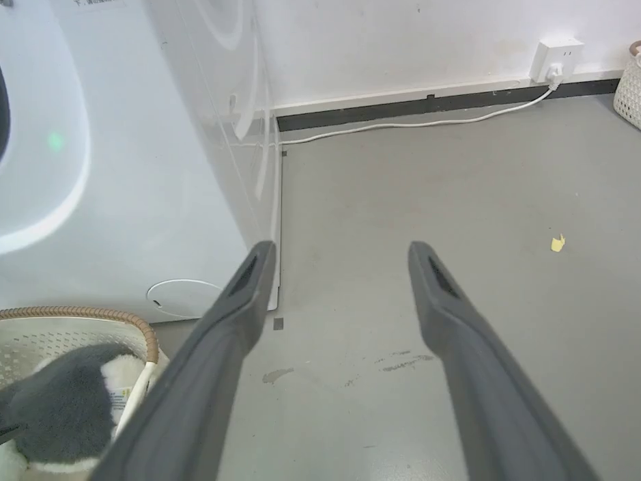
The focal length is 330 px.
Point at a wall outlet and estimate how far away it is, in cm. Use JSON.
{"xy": [560, 51], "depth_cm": 76.9}
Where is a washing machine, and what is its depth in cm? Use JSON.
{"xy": [89, 158], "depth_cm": 28.6}
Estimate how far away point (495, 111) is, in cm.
85.6
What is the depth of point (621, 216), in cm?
62.3
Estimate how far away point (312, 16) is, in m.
0.703
